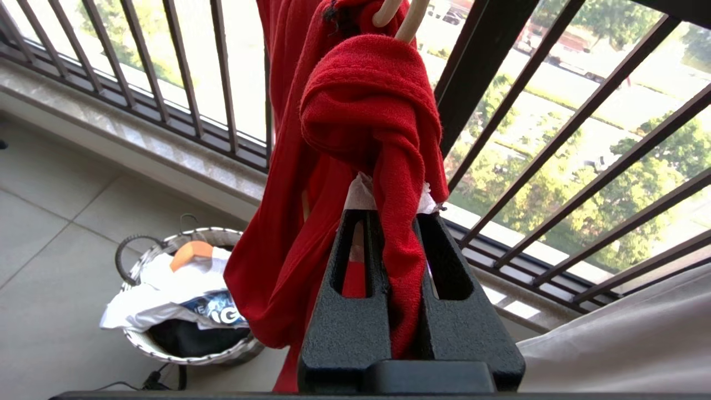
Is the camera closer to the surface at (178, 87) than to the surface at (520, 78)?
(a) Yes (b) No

(b) No

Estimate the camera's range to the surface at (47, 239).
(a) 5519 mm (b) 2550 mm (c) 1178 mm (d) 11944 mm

(c) 1178 mm

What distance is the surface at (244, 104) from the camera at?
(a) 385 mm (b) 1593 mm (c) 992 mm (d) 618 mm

(c) 992 mm

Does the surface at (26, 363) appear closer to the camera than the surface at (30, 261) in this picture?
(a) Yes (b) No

(a) Yes

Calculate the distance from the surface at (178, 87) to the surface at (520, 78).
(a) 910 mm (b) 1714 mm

(a) 910 mm

